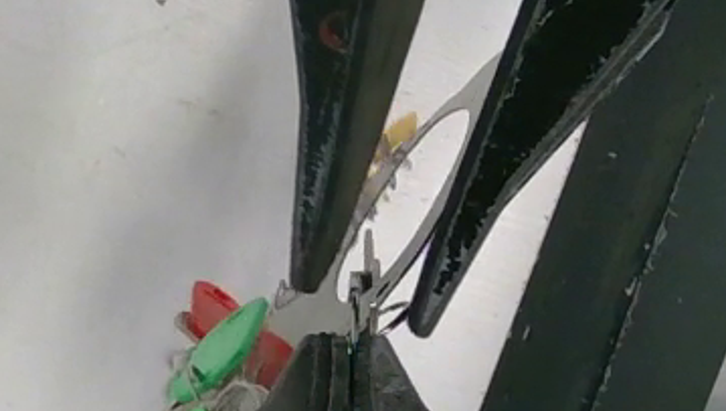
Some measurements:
1. i need the depth for the surface at x=702, y=262
Answer in inches.
19.5 inches
2. Is the surface at x=506, y=274 nearer to the camera than the surface at x=464, y=248, or the other way round?
the surface at x=464, y=248
3. Checking: how far is the surface at x=174, y=379 from my camera right now (inches)?
18.0 inches
